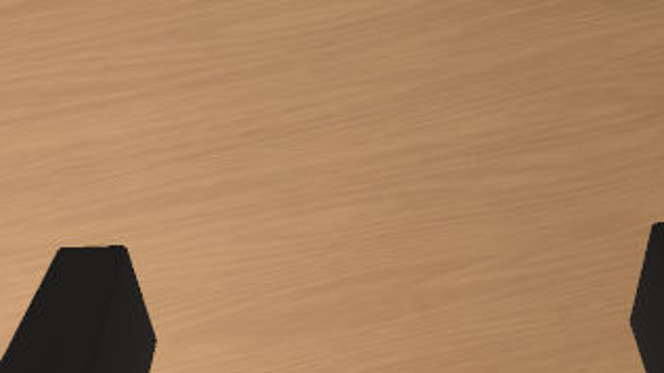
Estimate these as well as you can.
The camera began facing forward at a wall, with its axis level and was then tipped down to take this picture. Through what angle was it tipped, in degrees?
76
